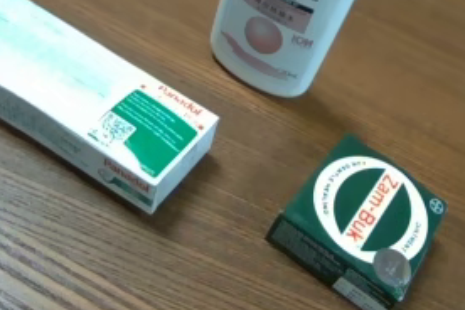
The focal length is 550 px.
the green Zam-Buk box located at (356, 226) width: 6.1 centimeters.
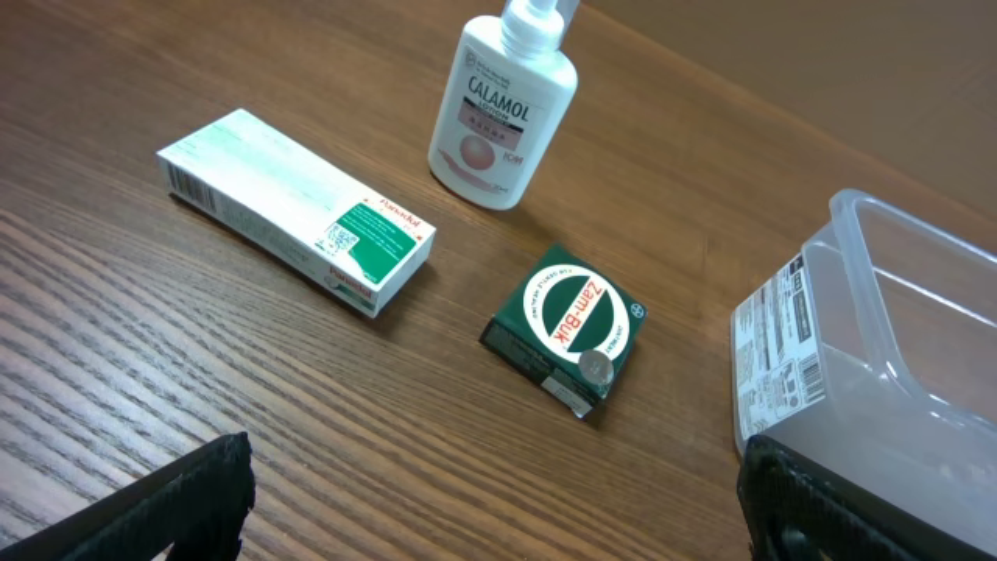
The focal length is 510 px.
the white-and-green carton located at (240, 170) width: 5.1 centimeters.
